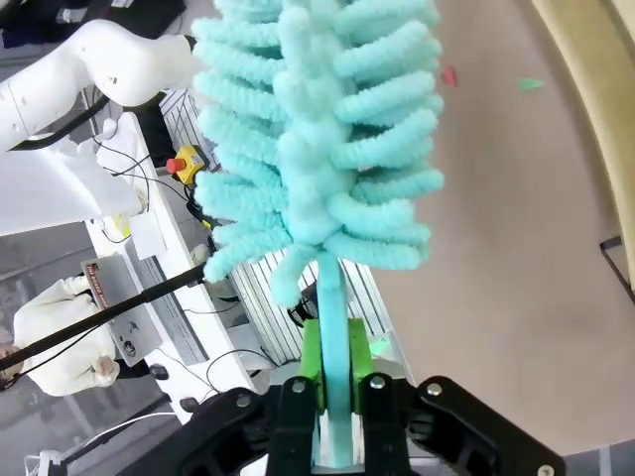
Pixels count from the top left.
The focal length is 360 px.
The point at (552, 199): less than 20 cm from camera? no
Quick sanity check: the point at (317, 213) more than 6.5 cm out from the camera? yes
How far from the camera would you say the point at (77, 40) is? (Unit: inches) 17.3 in or so.
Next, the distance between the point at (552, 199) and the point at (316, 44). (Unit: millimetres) Somewhere around 454 mm.
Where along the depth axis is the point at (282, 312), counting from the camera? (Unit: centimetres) 90.6 cm.
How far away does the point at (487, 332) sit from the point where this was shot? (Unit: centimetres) 51.2 cm, roughly.
